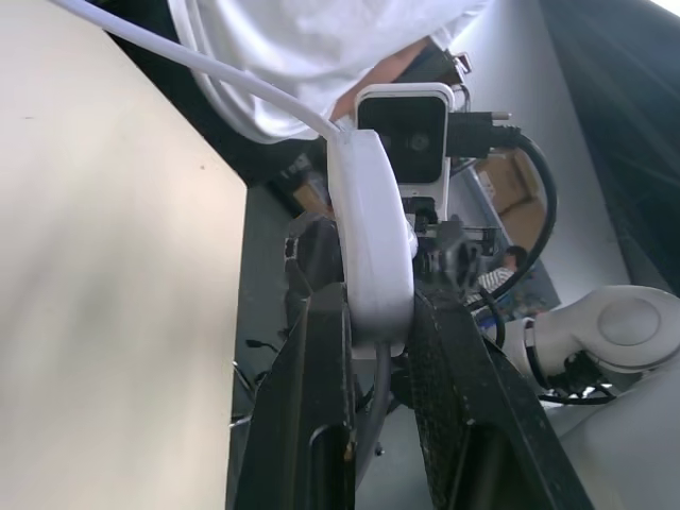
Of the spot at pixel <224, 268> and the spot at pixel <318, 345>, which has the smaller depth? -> The spot at pixel <318, 345>
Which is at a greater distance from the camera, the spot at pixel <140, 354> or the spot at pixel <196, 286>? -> The spot at pixel <196, 286>
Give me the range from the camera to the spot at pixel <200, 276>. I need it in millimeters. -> About 412 mm
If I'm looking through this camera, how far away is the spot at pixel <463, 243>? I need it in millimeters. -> About 179 mm
